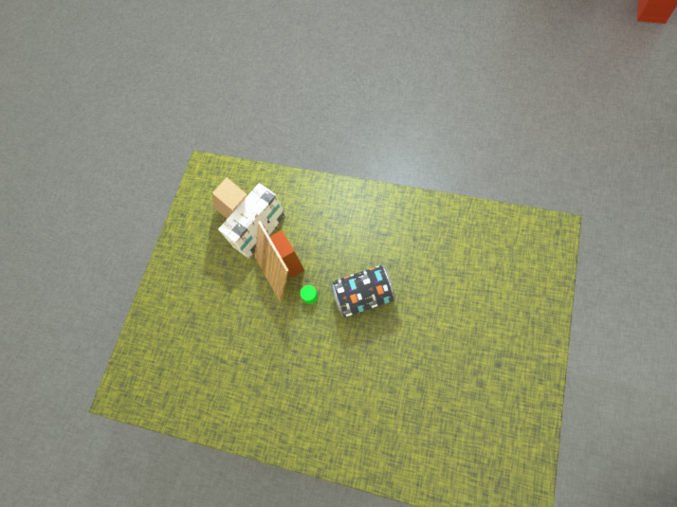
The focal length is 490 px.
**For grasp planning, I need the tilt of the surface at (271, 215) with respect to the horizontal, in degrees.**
90°

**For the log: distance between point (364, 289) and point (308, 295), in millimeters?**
122 mm

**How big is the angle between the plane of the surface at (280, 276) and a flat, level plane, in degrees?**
70°

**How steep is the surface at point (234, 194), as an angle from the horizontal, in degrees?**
25°

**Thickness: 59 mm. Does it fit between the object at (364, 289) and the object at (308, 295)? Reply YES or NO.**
NO

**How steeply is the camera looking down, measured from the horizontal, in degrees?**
68°

